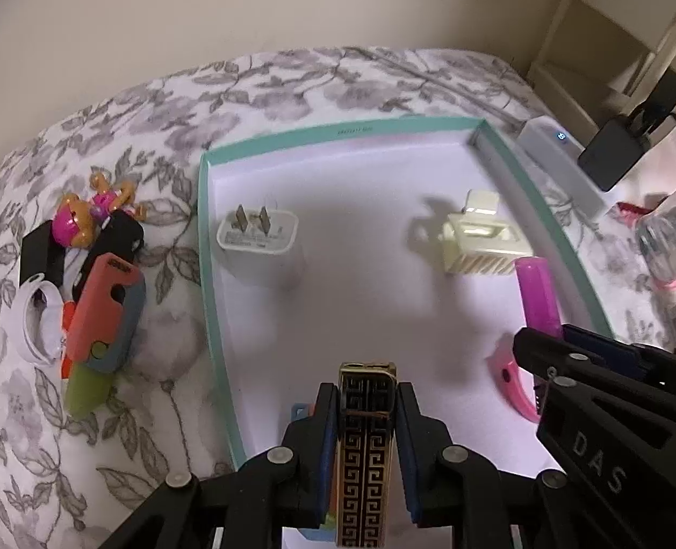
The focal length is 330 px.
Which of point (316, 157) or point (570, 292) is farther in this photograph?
point (316, 157)

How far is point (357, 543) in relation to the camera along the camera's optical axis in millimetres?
96

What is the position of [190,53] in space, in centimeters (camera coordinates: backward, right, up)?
(-32.8, -19.5, 29.0)

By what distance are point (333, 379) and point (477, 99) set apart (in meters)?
0.323

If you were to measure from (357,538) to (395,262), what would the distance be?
0.517ft

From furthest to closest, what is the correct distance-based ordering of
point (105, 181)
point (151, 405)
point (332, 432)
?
point (105, 181) → point (151, 405) → point (332, 432)

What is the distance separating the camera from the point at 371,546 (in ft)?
0.314

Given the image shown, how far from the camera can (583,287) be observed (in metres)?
0.180

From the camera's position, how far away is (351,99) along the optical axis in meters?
0.294

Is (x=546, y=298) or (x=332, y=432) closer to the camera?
(x=332, y=432)

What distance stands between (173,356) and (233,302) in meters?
0.051

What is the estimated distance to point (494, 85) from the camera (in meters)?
0.340

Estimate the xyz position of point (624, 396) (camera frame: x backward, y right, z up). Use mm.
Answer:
(-59, 76, -30)

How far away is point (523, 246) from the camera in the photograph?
180 millimetres

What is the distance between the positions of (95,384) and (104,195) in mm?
144

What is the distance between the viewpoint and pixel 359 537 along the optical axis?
97 mm

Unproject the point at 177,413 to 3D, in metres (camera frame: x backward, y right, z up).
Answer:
(-0.163, -0.095, -0.078)

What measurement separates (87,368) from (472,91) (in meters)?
0.444

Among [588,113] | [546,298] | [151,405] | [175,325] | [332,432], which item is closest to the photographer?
[332,432]

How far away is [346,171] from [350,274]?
89 mm

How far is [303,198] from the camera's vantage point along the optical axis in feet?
0.756

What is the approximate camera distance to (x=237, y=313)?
0.625ft

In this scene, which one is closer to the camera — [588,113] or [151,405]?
[151,405]
